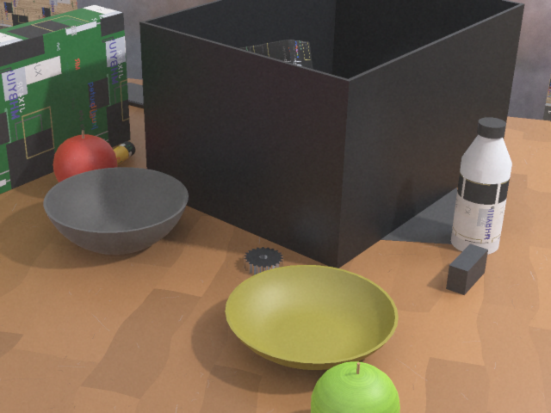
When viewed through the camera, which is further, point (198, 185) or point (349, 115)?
point (198, 185)

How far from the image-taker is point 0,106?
109.1 cm

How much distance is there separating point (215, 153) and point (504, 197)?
333 millimetres

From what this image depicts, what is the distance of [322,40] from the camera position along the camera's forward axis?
1354 millimetres

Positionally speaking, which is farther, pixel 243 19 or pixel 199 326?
pixel 243 19

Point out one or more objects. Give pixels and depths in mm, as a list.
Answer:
- bowl (311, 316): 904 mm

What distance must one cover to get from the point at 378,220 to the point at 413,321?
162mm

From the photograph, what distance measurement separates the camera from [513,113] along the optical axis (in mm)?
1636

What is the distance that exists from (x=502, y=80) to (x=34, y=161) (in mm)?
623

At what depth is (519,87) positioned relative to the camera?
1612 mm

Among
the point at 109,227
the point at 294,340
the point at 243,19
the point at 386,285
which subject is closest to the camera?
the point at 294,340

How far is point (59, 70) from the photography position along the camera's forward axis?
1.148 meters

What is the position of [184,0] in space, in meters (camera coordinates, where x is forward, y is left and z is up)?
(1.676, 0.170, 0.386)

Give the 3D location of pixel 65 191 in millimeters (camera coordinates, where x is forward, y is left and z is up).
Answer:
(1052, 246, 18)

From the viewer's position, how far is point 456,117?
1.112 meters

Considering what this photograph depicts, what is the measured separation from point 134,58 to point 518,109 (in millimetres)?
737

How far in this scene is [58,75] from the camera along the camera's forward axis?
3.769ft

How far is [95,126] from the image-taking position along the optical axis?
1.228 meters
